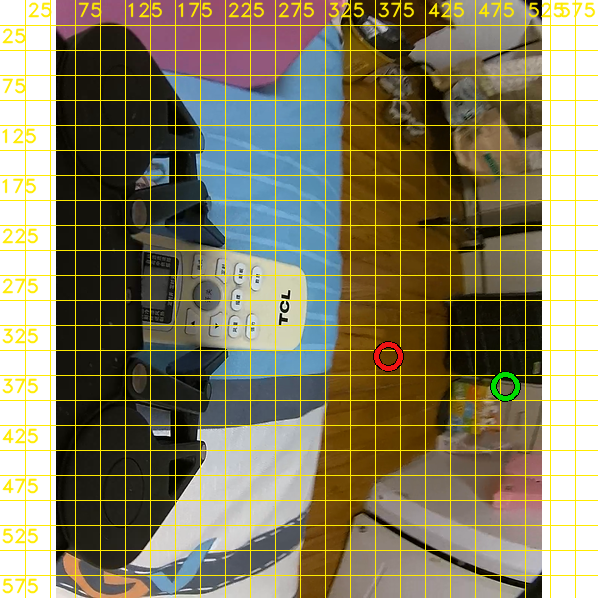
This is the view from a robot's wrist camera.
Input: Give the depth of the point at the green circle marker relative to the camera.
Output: The camera is 949 mm from the point at the green circle marker.
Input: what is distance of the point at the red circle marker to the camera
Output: 895 mm.
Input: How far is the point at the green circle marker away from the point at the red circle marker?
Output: Roughly 723 mm in a straight line.
